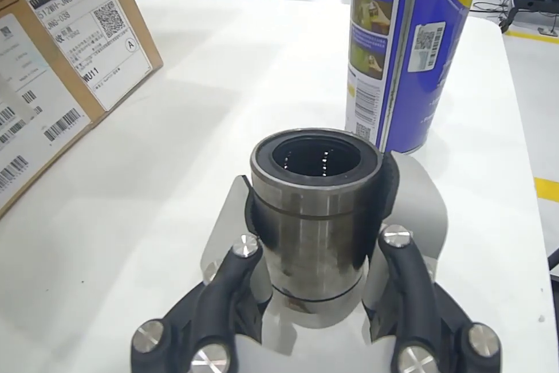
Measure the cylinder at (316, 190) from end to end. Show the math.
Physical size ≈ 7.4 cm
Opposite edges: (316, 129), (316, 301)
Apparent size = 301 − 129 = 172 px
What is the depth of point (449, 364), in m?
0.07
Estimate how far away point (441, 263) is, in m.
0.15
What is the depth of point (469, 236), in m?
0.16
